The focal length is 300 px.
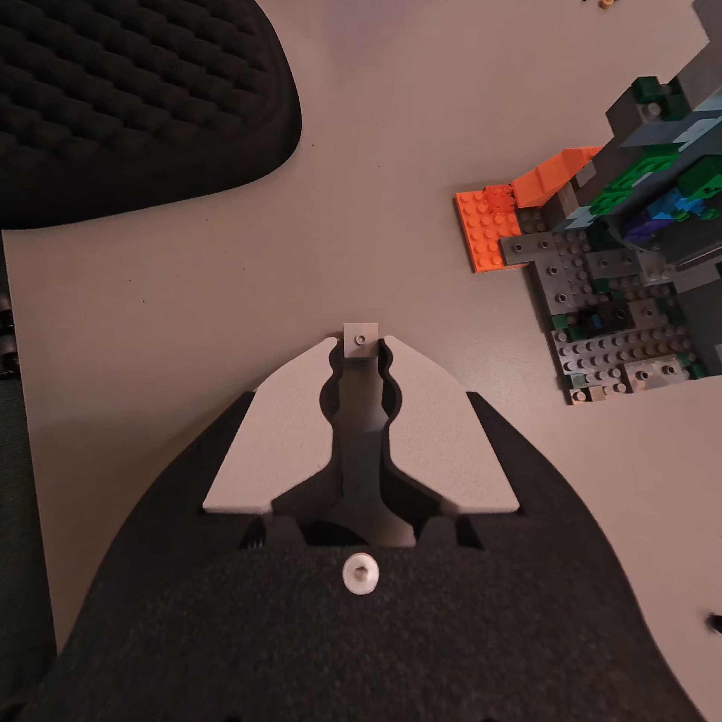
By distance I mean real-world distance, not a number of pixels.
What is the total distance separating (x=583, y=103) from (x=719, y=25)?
127 mm

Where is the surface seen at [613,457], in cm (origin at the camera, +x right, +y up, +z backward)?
(13.1, -5.0, -15.7)

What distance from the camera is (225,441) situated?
78 millimetres

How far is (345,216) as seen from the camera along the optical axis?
167 mm

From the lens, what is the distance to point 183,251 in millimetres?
154

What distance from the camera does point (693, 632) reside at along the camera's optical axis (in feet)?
0.477

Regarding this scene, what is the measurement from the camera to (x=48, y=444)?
0.433 feet

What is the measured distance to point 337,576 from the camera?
0.049 m

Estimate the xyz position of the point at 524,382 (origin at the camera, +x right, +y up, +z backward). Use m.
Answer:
(0.086, -0.011, -0.160)

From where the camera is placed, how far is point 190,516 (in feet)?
0.201

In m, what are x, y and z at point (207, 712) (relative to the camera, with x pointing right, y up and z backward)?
(-0.019, -0.043, -0.037)

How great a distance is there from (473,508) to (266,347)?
4.64 inches

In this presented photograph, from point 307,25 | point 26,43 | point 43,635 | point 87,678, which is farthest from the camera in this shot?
point 307,25

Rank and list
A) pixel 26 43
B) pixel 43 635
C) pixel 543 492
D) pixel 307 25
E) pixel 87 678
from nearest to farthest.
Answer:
pixel 87 678 → pixel 543 492 → pixel 43 635 → pixel 26 43 → pixel 307 25

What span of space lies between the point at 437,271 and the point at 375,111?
10.7cm

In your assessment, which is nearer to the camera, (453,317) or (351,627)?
(351,627)

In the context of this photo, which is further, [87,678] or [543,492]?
[543,492]

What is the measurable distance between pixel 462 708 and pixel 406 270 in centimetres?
15.8

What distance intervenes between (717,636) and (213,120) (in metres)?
0.350

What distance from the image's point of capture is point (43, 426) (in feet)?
0.436

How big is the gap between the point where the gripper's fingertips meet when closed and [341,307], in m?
0.026

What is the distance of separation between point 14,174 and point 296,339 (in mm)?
141

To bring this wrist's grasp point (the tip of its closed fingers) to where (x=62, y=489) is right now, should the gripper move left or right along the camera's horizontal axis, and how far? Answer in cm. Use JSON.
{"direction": "left", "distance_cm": 12.7}

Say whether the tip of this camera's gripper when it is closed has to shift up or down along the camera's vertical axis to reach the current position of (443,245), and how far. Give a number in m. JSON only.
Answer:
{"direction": "up", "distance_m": 0.056}

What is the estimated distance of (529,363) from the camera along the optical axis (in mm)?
163

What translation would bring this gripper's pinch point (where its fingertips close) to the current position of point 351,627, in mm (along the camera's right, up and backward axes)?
(-1, -47, 100)
